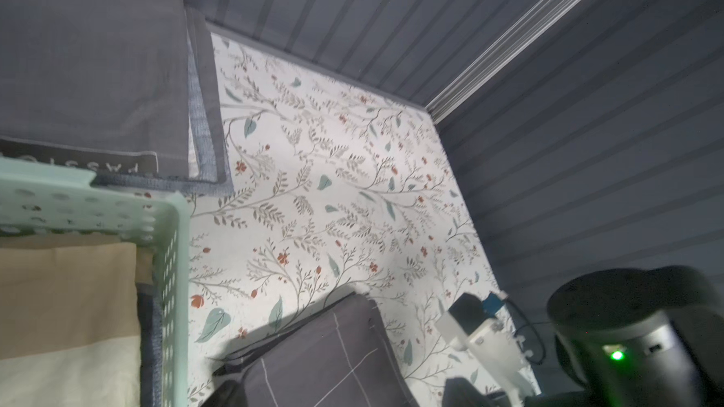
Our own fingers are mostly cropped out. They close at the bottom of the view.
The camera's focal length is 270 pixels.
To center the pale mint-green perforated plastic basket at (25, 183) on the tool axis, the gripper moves 175 millimeters left and 44 millimeters up.
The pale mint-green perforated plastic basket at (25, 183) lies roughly 200 millimeters from the fingertips.
